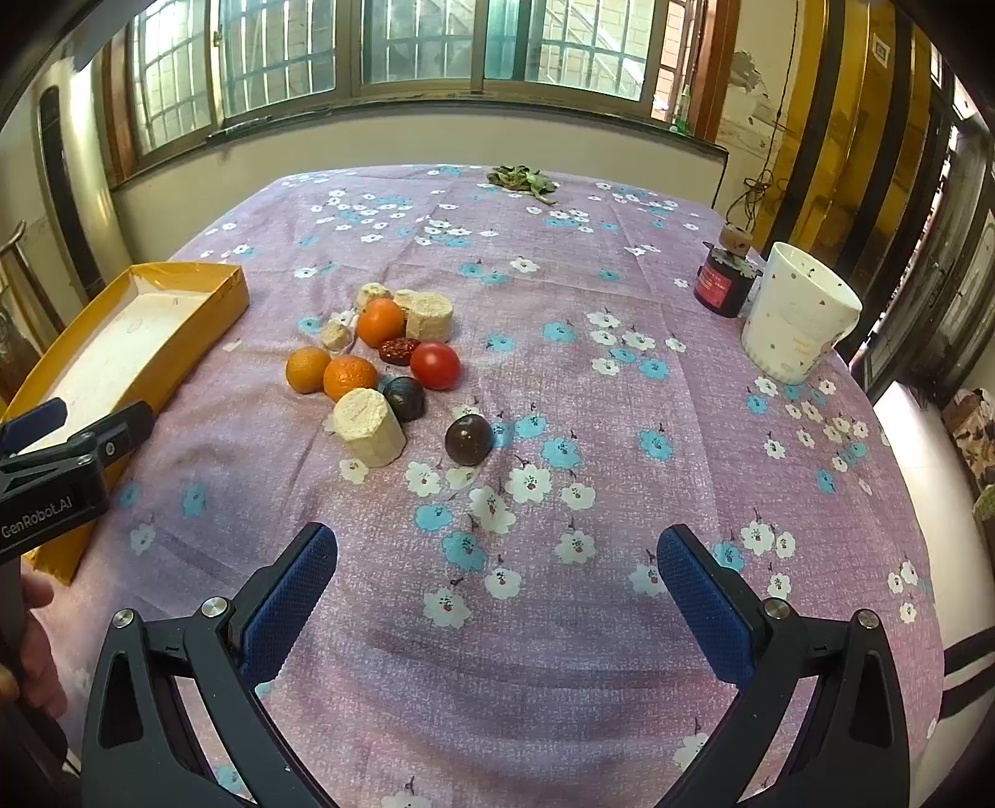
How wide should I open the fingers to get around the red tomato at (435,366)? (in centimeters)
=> A gripper closing on the red tomato at (435,366) needs an opening of about 3.2 centimeters.
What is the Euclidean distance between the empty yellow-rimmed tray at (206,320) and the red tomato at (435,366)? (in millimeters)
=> As the crow flies, the empty yellow-rimmed tray at (206,320) to the red tomato at (435,366) is 212 millimeters.
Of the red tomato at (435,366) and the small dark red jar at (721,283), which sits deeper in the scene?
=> Of the red tomato at (435,366) and the small dark red jar at (721,283), the more distant from the viewpoint is the small dark red jar.
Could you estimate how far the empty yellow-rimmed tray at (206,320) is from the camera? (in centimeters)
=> The empty yellow-rimmed tray at (206,320) sits 24.6 centimeters from the camera.
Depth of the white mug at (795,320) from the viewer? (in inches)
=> The camera sees the white mug at (795,320) at a depth of 9.2 inches.
